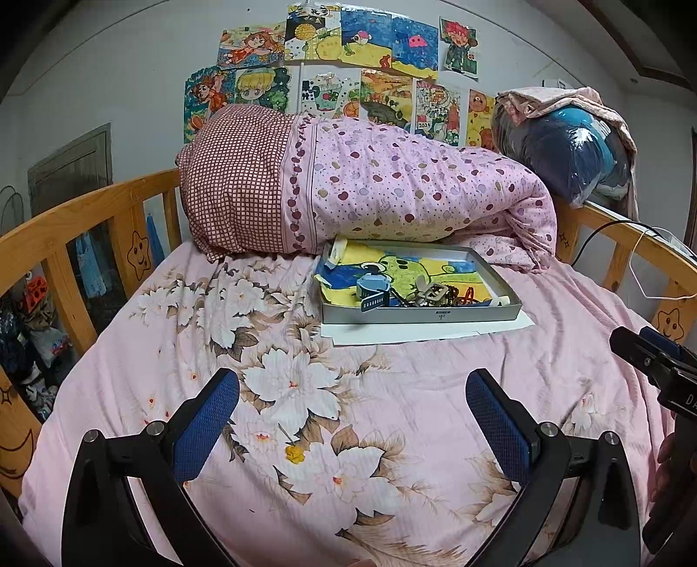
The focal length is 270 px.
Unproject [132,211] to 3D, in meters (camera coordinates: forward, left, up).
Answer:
(0.378, 0.428, 0.162)

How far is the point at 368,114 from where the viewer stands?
1.038m

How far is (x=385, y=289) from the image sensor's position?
1.358 feet

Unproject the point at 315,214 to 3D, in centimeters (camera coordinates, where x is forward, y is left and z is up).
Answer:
(50.6, 6.7, 15.4)

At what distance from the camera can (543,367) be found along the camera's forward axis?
30.8 centimetres

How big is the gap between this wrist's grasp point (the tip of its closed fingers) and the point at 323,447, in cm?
14.4

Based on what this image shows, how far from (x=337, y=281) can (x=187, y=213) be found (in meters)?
0.393

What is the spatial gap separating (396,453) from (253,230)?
482 mm

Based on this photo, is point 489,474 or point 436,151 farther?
point 436,151

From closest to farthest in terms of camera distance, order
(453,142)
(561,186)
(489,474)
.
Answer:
1. (489,474)
2. (561,186)
3. (453,142)

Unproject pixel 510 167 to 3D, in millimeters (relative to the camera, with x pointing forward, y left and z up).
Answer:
(503, -382, 300)

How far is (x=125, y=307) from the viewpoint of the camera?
0.316 m

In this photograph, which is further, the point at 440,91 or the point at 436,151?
the point at 440,91

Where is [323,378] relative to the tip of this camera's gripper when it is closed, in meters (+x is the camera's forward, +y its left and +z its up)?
(0.169, 0.030, -0.064)

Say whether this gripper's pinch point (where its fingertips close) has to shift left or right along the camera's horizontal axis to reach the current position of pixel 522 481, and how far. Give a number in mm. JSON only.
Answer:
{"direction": "right", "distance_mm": 48}

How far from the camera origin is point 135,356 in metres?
0.260

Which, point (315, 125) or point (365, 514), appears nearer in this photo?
point (365, 514)

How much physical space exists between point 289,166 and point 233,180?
120 millimetres

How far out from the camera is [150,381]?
9.52 inches

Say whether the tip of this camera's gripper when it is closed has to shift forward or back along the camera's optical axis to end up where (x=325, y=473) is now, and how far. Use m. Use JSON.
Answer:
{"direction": "forward", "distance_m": 0.066}

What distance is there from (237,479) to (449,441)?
0.207 metres

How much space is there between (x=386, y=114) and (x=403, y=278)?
968 millimetres

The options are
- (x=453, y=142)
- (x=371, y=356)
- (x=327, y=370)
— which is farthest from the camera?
(x=453, y=142)

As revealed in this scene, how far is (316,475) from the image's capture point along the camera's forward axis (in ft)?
0.635

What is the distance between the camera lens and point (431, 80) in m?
0.973

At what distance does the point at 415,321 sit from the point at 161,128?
4.446 ft

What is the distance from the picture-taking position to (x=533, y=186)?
0.495 metres
